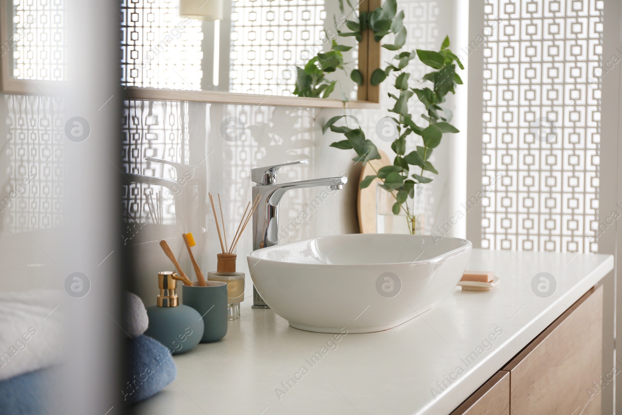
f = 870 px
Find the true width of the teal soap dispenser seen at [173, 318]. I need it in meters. For the teal soap dispenser seen at [173, 318], the width is 0.08 meters.
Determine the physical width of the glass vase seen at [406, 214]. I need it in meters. Edge to edge, the glass vase seen at [406, 214] spans 0.12 meters.
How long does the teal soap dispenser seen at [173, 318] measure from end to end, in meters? The length of the teal soap dispenser seen at [173, 318] is about 0.12 meters.
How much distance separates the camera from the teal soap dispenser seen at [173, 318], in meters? In this image, the depth of the teal soap dispenser seen at [173, 318] is roughly 1.24 meters.
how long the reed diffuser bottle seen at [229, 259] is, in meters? At full length, the reed diffuser bottle seen at [229, 259] measures close to 0.21 meters.
